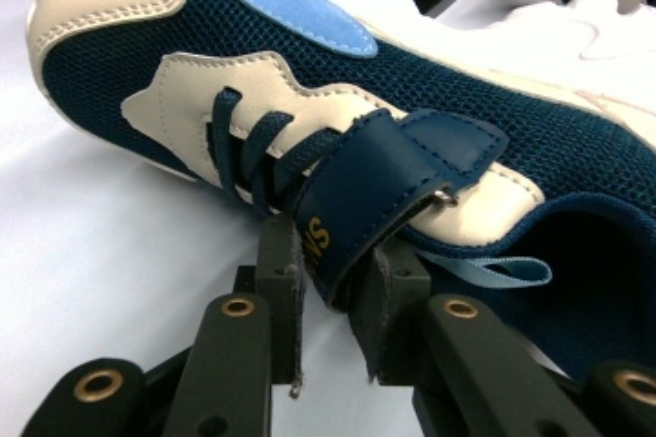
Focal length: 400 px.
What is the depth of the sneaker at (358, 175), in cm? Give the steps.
Physical span ≈ 7.1 cm
Opposite edges: (320, 291), (404, 39)
Span in pixels = √((404 − 320)² + (291 − 39)²) = 266 px
Distance from the camera = focal length × physical span / span in pixels = 400 × 7.1 / 266 = 10.7 cm
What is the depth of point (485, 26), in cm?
27.8
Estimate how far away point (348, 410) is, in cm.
13.5
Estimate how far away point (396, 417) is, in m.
0.135
